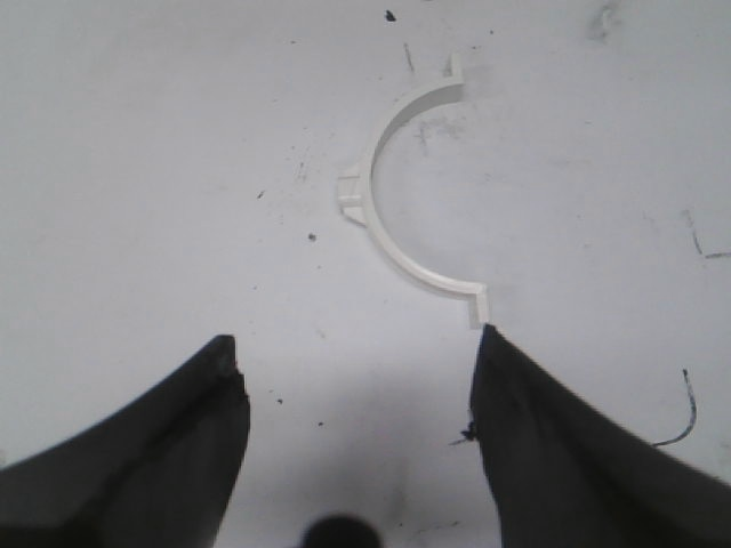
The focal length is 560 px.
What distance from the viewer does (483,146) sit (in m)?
0.320

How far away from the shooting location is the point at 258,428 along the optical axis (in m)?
0.280

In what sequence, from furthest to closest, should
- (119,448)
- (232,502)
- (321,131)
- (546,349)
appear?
1. (321,131)
2. (546,349)
3. (232,502)
4. (119,448)

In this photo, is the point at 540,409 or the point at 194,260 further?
the point at 194,260

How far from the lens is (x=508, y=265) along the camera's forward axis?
0.303m

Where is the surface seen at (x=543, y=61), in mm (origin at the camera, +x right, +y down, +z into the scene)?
(105, -111, 334)

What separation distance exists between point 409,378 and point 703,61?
0.838 ft

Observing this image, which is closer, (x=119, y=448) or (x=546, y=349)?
(x=119, y=448)

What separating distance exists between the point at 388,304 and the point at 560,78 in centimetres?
16.9

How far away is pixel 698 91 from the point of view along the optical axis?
0.329 metres

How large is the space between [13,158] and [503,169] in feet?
0.902

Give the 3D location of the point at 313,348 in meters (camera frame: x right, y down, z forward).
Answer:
(-0.028, 0.052, 0.291)

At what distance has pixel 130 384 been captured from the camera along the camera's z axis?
28.5cm

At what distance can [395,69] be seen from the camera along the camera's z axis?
333 mm

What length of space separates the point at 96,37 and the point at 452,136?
0.721 feet

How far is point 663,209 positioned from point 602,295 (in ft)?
0.200

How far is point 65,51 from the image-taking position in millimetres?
334

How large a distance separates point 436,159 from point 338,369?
0.129 m

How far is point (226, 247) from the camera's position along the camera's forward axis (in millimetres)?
304

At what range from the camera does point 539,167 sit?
1.040 feet

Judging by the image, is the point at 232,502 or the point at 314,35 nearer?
the point at 232,502

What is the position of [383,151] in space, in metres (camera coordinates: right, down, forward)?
(0.010, -0.056, 0.321)

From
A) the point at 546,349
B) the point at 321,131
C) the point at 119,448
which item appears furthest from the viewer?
the point at 321,131
